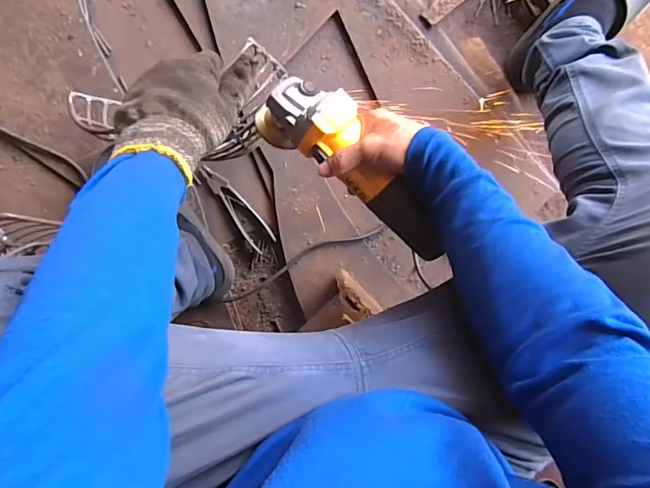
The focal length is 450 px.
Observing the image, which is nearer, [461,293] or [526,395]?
[526,395]

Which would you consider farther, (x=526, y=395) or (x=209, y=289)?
(x=209, y=289)

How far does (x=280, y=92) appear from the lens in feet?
1.630

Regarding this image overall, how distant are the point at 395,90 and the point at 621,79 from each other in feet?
0.972

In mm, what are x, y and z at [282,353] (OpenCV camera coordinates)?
(-39, 101, 413)

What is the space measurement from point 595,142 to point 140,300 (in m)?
0.476

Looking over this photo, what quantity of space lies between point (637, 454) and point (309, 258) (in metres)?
0.536

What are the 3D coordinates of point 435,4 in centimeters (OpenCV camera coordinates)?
(17.0, -37.0, 69.2)

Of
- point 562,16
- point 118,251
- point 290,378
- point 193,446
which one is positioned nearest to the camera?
point 118,251

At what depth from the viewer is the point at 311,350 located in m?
0.425

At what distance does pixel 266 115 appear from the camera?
0.534 metres

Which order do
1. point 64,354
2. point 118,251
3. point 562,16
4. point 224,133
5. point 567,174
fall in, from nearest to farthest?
1. point 64,354
2. point 118,251
3. point 224,133
4. point 567,174
5. point 562,16

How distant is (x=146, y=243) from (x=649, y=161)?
17.99 inches

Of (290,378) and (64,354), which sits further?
(290,378)

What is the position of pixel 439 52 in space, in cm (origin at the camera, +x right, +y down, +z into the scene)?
(17.6, -29.5, 68.9)

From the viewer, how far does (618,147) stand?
0.460 meters

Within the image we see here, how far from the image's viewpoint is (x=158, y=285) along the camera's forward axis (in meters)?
0.310

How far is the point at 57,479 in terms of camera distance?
182 millimetres

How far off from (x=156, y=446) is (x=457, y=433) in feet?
0.653

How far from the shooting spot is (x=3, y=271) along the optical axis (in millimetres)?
313

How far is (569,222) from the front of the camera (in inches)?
16.96

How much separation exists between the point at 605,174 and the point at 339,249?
1.285ft

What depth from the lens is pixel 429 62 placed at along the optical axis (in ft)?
2.249
